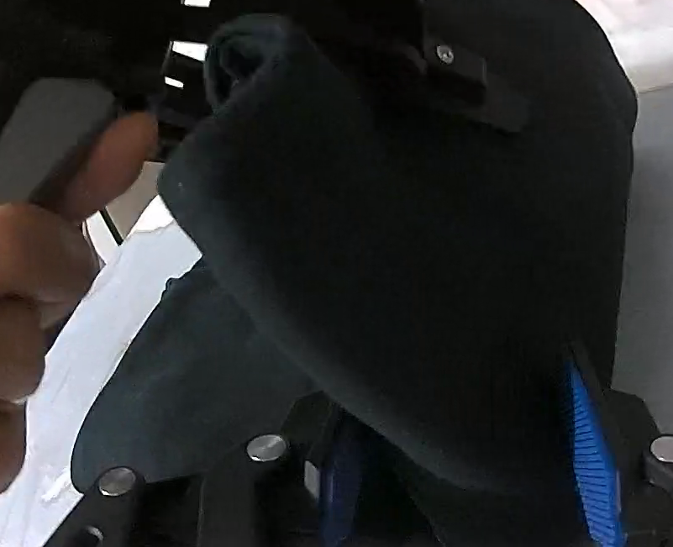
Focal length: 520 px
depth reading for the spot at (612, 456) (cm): 7.1
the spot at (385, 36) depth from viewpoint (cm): 11.1
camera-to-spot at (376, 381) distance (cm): 9.0
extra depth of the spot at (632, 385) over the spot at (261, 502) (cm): 8.3
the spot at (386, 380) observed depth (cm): 9.0
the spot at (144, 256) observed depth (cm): 51.8
